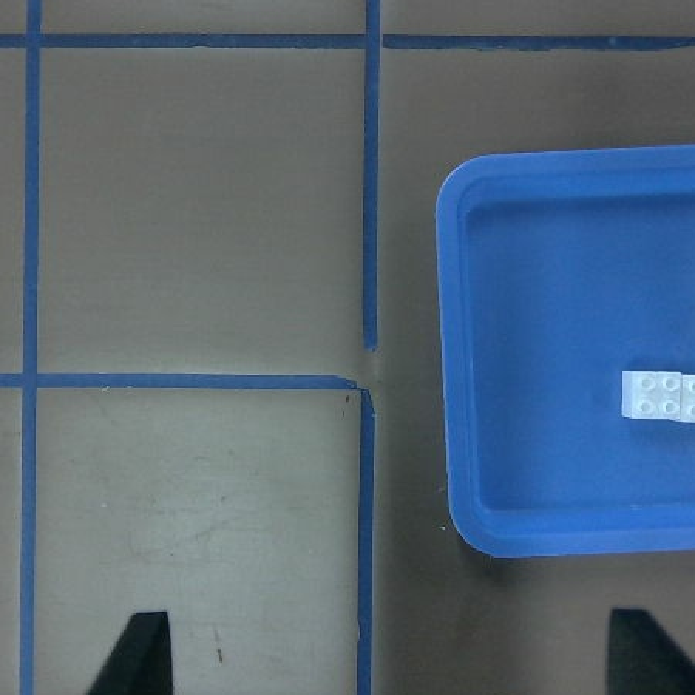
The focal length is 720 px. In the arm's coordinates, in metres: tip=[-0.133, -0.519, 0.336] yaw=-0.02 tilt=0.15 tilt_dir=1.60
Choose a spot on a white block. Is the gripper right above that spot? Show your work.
White block: pixel (650, 393)
Where the gripper would land: (364, 457)
Offset right in the image ≈ 0.193 m
Offset up in the image ≈ 0.042 m
Image right, in the arm's axes = (cos(yaw), sin(yaw)) = (cos(-0.02), sin(-0.02)) = (1.000, -0.020)
Image up, in the arm's axes = (-sin(yaw), cos(yaw)) = (0.020, 1.000)
Move = offset right * image right + offset up * image up = 0.193 * (1.000, -0.020) + 0.042 * (0.020, 1.000) = (0.194, 0.038) m
Goal = tip + move = (-0.133, -0.519) + (0.194, 0.038) = (0.061, -0.481) m
Distance to move = sqrt(0.194^2 + 0.038^2) = 0.198 m
Lined up (within 0.02 m)? 0.198 >= 0.02, so no
